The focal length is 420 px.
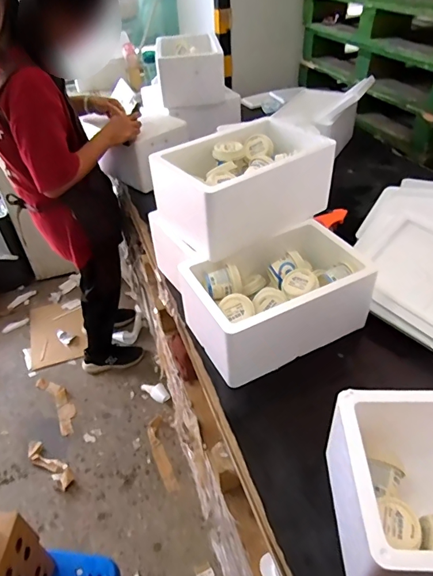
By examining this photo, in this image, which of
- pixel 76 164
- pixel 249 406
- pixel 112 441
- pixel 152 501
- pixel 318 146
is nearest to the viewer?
pixel 249 406

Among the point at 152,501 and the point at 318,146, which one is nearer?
the point at 318,146

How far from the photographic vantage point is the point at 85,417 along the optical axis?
1.672 metres

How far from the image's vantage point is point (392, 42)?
157.4cm

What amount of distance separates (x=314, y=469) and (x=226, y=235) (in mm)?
454

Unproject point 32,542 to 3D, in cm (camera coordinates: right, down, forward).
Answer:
(-43.3, 59.9, 99.0)

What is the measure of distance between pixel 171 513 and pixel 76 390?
0.660 metres

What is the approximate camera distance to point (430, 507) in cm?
62.5

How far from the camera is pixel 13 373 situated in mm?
1835

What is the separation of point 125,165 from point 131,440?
1.015 meters

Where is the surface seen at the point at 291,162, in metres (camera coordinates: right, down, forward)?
(0.151, -0.253, 0.851)

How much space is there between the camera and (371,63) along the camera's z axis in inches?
66.91

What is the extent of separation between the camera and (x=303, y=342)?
0.863m

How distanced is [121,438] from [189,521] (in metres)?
0.414

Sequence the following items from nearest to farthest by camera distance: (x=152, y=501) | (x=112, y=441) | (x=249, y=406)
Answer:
1. (x=249, y=406)
2. (x=152, y=501)
3. (x=112, y=441)

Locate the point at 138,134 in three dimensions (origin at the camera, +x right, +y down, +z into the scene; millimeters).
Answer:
(-237, -466, 1278)

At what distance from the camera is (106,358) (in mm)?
1815

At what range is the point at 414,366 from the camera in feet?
2.760

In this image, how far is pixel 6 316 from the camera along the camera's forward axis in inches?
82.16

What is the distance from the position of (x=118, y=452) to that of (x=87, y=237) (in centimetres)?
80.5

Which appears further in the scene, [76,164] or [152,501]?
[152,501]

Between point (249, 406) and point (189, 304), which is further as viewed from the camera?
point (189, 304)

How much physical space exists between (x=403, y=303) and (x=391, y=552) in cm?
50.4
